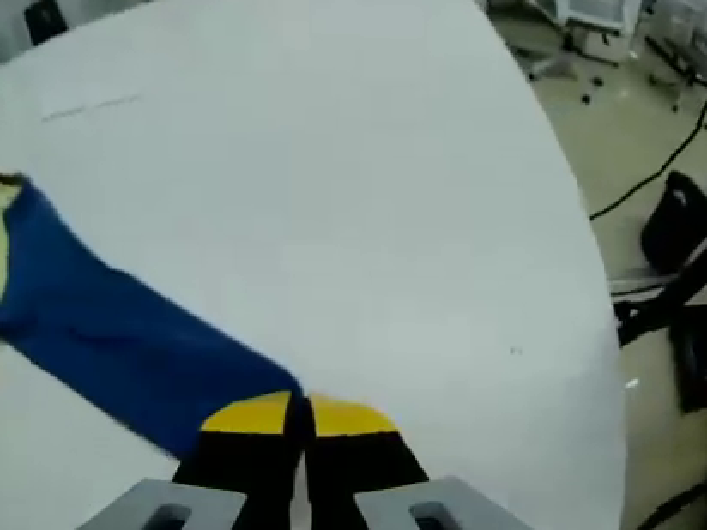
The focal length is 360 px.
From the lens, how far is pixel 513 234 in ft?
0.821

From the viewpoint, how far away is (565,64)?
1.591m

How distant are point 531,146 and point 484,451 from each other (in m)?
0.261

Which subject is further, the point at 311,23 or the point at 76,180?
the point at 311,23

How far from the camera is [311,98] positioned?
0.351m

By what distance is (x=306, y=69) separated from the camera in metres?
0.389

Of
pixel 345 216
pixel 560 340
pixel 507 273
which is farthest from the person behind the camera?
pixel 345 216

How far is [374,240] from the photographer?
25.3 cm

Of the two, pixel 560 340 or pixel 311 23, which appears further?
pixel 311 23

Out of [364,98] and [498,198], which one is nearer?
[498,198]

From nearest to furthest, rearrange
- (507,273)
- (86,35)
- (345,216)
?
(507,273) < (345,216) < (86,35)

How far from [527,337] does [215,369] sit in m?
0.193

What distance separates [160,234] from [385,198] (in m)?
0.182

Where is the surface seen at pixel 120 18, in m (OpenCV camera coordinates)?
(-0.645, -0.709, 0.706)

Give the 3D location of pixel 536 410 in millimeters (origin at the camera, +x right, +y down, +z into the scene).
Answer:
(111, 87, 185)

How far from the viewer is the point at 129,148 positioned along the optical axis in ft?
1.093

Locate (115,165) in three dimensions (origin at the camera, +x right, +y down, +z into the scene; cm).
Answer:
(-25.2, -10.4, 31.9)

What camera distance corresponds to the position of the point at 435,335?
0.215m

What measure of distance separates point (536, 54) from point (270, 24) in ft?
6.829

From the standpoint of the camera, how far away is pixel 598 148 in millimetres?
1392

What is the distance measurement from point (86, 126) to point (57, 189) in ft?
0.426

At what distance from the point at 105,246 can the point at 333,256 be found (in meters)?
0.198

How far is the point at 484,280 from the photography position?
23.2 cm
